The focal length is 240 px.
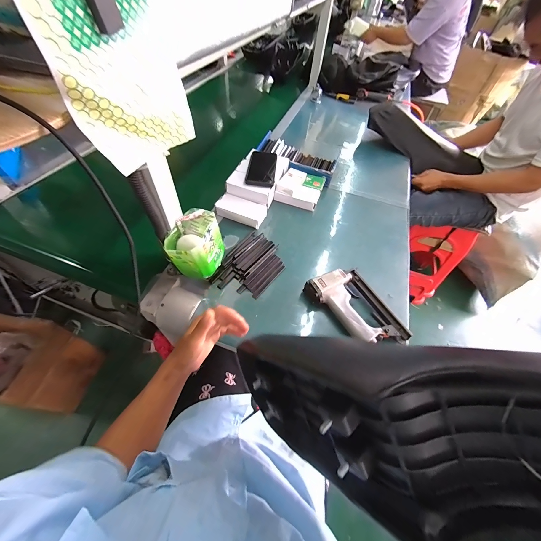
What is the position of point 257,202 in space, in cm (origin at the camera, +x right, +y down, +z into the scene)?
(-3.5, -18.8, 64.9)

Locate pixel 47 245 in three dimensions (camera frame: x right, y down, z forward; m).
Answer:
(-0.744, -0.083, 0.784)

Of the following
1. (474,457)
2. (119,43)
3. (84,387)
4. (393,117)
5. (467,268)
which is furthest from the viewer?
(467,268)

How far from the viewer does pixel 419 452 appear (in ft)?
0.671

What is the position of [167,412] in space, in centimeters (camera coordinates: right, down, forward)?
(-16.1, 22.2, 36.7)

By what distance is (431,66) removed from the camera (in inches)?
72.76

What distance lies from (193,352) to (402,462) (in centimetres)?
27.8

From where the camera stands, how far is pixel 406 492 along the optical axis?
21.5 centimetres

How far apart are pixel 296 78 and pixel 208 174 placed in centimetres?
91.9

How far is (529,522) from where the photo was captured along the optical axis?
182 mm

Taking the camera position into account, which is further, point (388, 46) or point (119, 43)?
point (388, 46)

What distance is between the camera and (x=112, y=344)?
1.133 m

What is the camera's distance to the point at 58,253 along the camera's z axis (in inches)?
31.99

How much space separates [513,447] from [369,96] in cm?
155.5

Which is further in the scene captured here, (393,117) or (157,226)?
(393,117)

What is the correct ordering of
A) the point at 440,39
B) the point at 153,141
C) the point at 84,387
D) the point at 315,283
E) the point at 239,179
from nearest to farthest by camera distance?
1. the point at 153,141
2. the point at 315,283
3. the point at 239,179
4. the point at 84,387
5. the point at 440,39

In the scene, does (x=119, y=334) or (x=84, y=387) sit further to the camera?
(x=119, y=334)

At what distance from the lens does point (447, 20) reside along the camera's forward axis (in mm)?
1612

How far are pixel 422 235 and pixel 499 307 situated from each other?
1.297 meters

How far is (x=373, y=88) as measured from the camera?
4.120ft

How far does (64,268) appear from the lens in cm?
82.5

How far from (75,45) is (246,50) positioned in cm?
194.9

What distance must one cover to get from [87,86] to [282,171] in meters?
0.536
